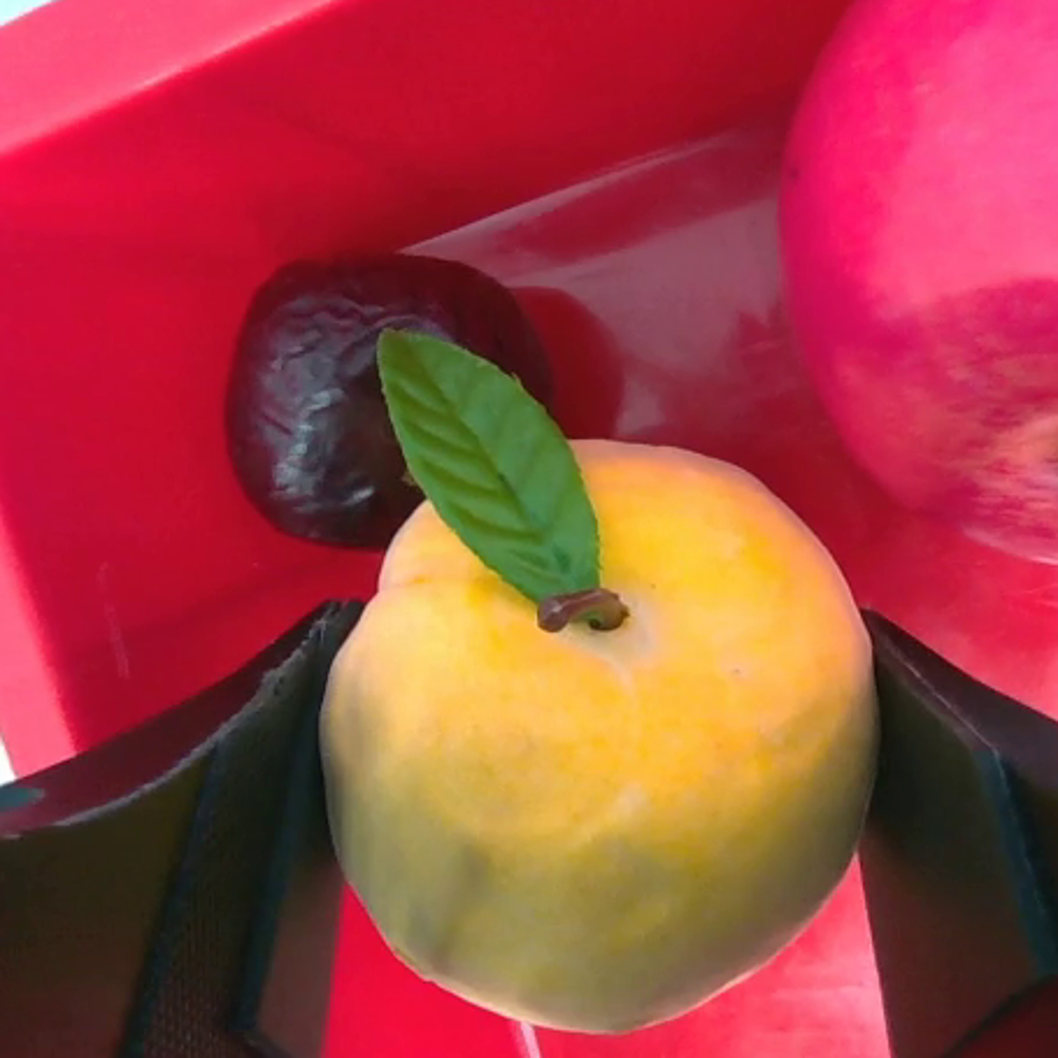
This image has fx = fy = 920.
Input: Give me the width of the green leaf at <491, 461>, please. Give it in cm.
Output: 1.6 cm
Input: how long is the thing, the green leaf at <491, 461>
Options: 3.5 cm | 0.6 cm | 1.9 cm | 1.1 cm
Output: 3.5 cm
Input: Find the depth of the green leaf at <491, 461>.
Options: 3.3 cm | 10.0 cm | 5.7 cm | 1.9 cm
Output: 10.0 cm
